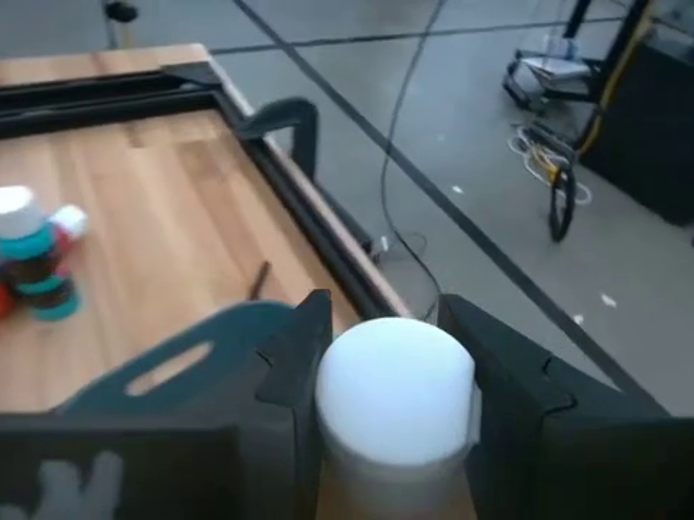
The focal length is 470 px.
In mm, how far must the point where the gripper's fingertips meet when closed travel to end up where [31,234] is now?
273

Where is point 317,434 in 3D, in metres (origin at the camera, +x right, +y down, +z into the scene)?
(-0.005, 0.029, 0.079)

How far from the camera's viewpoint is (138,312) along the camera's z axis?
346 millimetres

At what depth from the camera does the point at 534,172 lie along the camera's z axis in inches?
83.42

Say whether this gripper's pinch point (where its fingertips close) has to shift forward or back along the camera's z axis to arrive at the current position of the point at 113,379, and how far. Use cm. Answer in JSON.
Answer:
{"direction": "forward", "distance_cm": 12.1}

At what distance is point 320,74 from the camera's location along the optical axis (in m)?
2.52

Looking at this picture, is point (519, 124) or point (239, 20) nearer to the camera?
point (519, 124)

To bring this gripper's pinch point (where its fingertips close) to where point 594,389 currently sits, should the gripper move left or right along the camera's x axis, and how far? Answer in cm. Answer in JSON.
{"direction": "right", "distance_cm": 2.3}

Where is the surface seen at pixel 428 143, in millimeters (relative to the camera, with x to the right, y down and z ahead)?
(380, -541, 2173)

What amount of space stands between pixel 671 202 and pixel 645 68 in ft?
1.86

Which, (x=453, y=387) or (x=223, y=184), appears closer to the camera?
(x=453, y=387)

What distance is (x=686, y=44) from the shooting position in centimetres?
185.8

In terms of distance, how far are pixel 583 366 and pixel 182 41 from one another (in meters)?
2.53

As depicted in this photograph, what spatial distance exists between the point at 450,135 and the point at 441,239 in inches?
29.97

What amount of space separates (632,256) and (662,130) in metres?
0.56

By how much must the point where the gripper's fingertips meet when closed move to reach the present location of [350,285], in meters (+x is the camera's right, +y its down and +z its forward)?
(-0.008, 0.001, 0.266)

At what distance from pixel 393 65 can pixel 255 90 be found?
88.7cm

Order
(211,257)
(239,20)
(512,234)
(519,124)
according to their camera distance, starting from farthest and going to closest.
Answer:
(239,20) → (519,124) → (512,234) → (211,257)

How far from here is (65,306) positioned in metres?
0.33

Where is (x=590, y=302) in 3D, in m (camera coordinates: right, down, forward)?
(0.835, 0.146, 1.587)

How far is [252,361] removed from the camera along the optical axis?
72mm

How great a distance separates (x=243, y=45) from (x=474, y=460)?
2.92 m

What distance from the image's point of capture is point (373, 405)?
2.88 inches

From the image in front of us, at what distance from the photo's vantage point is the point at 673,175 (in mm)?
1918

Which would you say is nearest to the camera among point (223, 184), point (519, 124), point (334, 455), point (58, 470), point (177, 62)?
point (58, 470)

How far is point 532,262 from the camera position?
169.6 cm
